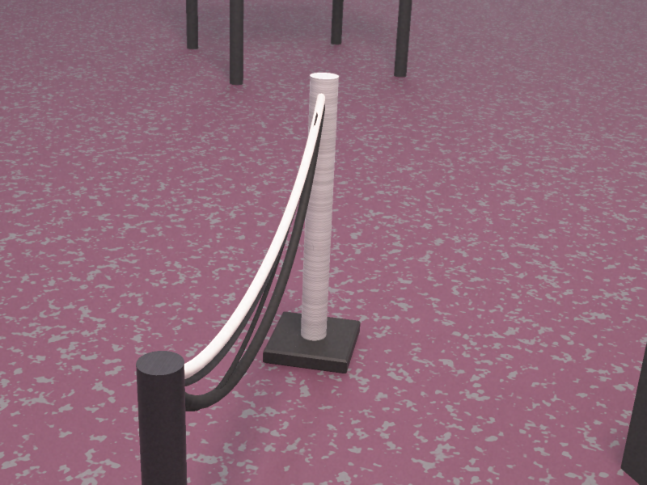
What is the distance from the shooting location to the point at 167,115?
163.2 cm

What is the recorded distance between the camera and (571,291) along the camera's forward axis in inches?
40.07

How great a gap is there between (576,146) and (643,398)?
0.935 metres

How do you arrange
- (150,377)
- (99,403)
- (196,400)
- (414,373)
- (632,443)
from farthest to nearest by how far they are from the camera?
(414,373)
(99,403)
(632,443)
(196,400)
(150,377)

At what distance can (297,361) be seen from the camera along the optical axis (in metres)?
0.836

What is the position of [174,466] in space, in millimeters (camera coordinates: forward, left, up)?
(433, 72, -108)

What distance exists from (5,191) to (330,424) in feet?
2.269

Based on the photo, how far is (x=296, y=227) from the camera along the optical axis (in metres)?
0.723

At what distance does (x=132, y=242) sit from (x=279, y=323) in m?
0.290

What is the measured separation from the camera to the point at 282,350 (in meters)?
0.839

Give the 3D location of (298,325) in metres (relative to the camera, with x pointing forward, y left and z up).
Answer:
(0.885, 0.025, -0.082)

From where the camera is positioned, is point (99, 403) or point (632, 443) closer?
point (632, 443)

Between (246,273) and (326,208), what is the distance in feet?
0.804

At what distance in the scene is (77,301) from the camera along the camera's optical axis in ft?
3.103

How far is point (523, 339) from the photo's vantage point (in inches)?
35.82

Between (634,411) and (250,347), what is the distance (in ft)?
1.013

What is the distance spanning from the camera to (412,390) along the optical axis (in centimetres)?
81.2

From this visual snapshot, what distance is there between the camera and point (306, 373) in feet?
2.726

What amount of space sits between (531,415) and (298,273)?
13.58 inches

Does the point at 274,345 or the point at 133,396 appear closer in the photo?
the point at 133,396

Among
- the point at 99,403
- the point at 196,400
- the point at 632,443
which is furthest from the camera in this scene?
the point at 99,403

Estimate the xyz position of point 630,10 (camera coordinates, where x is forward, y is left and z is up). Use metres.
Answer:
(3.124, -1.066, 0.805)

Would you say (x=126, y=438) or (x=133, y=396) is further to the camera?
(x=133, y=396)
